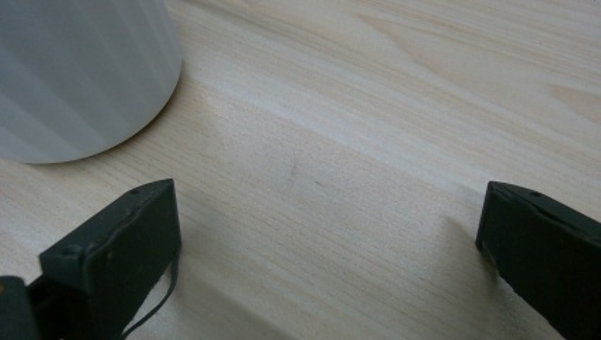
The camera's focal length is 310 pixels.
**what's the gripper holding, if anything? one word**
nothing

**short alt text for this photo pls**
Wrist-cam view of a wood-grain surface

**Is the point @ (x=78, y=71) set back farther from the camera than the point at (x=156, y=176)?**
no

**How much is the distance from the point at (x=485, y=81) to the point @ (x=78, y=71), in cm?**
14.6

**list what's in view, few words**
pale ribbed round object, wood-grain surface, black gripper fingers, thin dark cable

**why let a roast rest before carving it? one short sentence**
Resting helps the meat keep its juices when it's cut.

